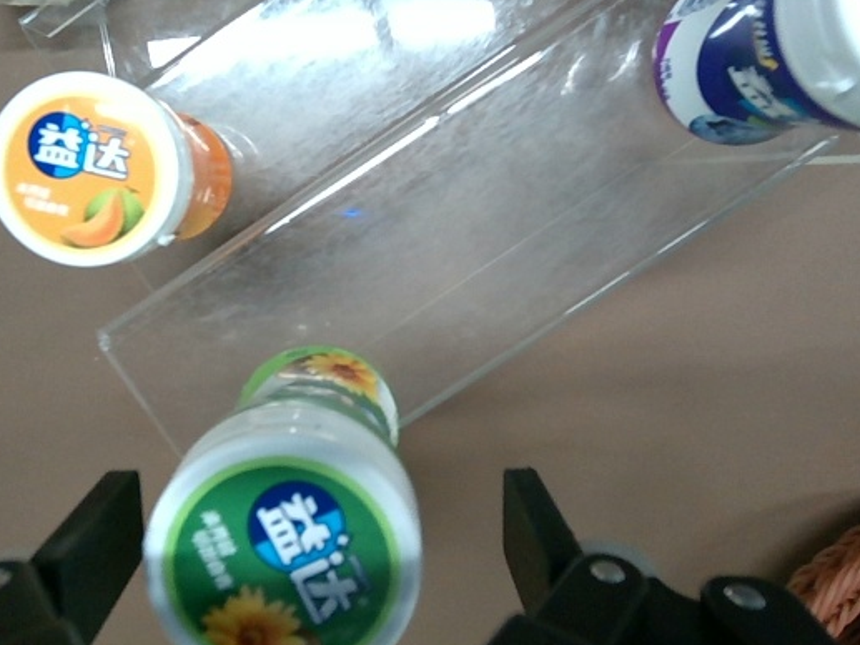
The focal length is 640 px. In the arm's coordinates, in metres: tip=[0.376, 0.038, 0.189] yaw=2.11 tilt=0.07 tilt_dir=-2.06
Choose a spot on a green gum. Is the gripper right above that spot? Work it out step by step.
Green gum: pixel (283, 541)
Spot straight below the gripper: (328, 478)
Offset right in the picture ≈ -0.004 m
Offset up in the picture ≈ 0.003 m
Picture right, in the arm's axes = (cos(yaw), sin(yaw)) = (cos(2.11), sin(2.11)) = (-0.513, 0.858)
Picture up, in the arm's axes = (-sin(yaw), cos(yaw)) = (-0.858, -0.513)
Move = offset right · picture right + offset up · picture up = -0.004 · (-0.513, 0.858) + 0.003 · (-0.858, -0.513) = (-0.001, -0.005) m
Target = tip + move = (0.376, 0.038) + (-0.001, -0.005) = (0.375, 0.033) m
Distance to move = √((-0.001)² + (-0.005)²) = 0.005 m
Lined up (within 0.02 m)? 0.005 < 0.02, so yes
